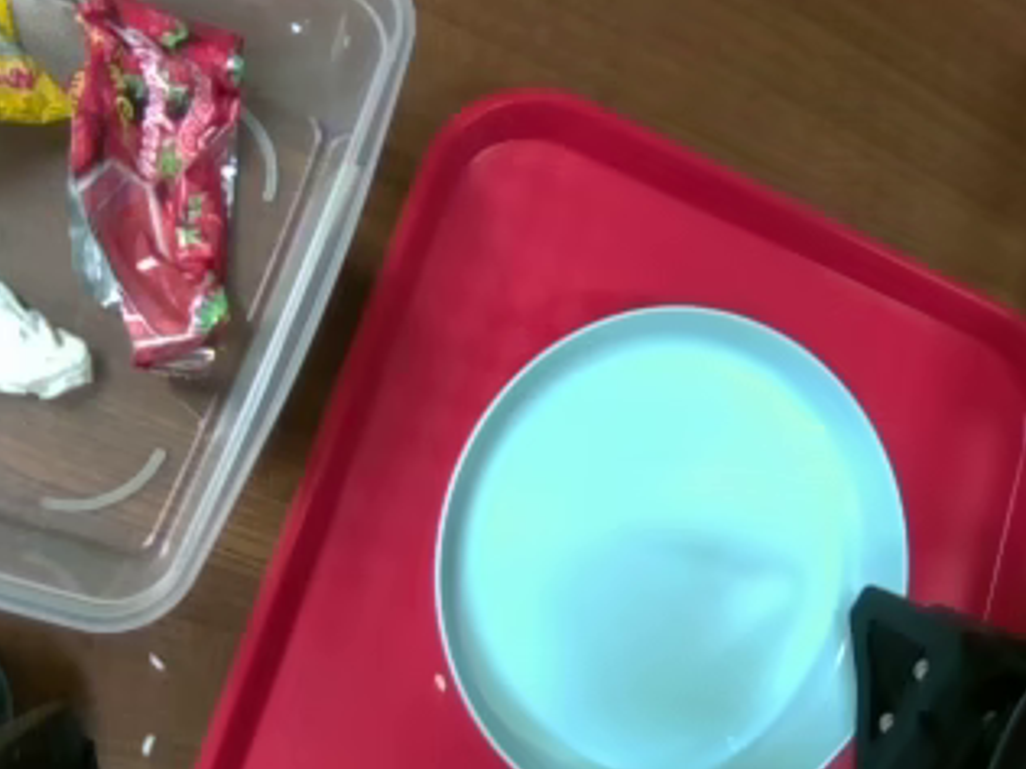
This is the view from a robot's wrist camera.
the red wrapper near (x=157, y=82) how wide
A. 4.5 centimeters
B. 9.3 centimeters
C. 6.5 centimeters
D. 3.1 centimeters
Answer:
A. 4.5 centimeters
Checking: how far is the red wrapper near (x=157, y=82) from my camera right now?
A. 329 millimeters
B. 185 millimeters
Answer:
A. 329 millimeters
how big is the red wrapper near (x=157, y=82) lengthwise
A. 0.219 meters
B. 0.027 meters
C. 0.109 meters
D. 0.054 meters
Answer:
C. 0.109 meters
